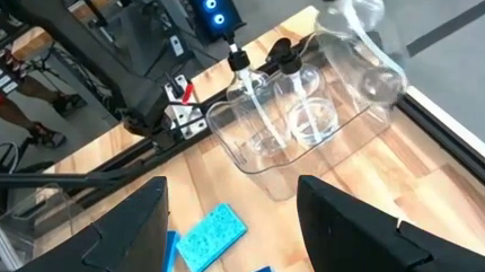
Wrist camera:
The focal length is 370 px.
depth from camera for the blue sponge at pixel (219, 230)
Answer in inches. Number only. 22.2
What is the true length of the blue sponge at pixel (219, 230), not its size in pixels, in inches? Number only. 4.1
